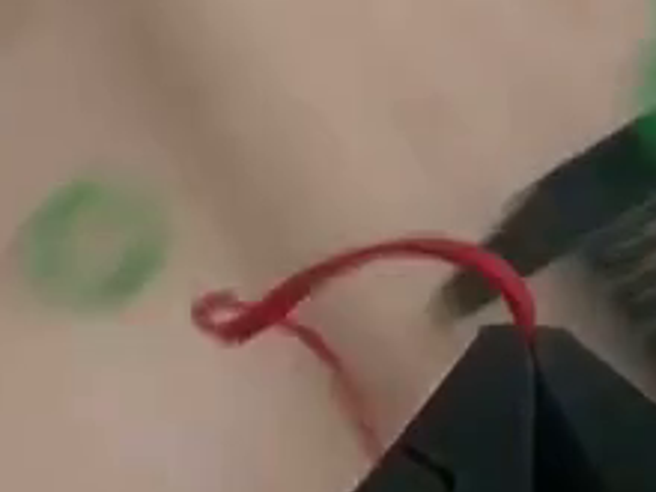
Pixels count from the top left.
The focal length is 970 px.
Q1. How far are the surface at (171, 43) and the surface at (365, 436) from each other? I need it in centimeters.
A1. Roughly 19.2 centimeters.

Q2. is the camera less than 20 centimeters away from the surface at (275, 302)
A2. No

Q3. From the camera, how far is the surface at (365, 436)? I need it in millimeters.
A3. The camera is 394 millimeters from the surface at (365, 436).

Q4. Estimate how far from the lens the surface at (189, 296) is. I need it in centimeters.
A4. I'd say 40.4 centimeters.

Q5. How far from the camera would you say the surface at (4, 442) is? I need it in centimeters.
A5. The camera is 38.1 centimeters from the surface at (4, 442).

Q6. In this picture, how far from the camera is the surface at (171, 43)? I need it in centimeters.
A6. It's roughly 43.7 centimeters from the lens.

